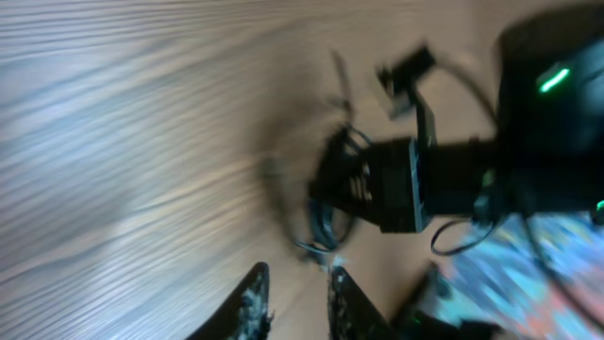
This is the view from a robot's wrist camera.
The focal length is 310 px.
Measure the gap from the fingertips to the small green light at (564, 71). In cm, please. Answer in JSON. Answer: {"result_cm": 15.2}
